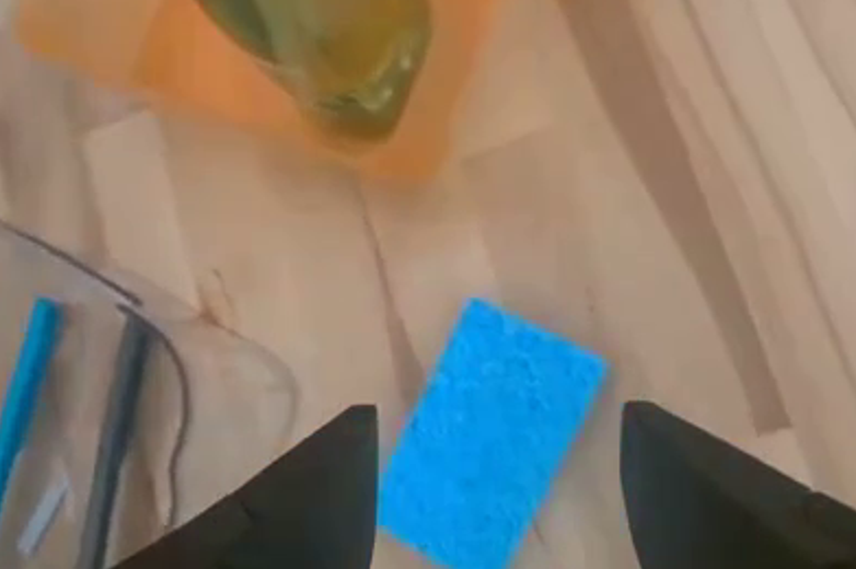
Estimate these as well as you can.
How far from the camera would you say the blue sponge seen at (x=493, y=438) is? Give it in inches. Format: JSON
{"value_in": 11.3}

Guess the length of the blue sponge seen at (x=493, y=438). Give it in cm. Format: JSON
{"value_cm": 10.5}

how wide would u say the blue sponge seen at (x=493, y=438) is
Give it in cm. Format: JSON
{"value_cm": 6.4}

